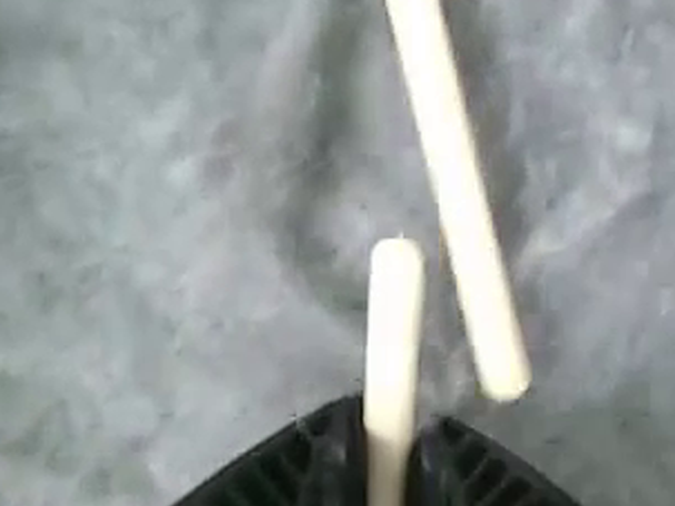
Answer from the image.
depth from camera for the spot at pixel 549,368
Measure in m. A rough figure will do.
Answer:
~0.13 m.
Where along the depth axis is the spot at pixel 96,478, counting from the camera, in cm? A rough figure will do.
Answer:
~14 cm.
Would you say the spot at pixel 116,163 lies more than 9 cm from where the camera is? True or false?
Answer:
True.
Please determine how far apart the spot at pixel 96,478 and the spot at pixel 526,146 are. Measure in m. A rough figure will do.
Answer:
~0.07 m.
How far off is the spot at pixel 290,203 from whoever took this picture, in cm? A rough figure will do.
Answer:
~13 cm.
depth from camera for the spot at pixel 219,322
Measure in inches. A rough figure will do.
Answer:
~5 in.
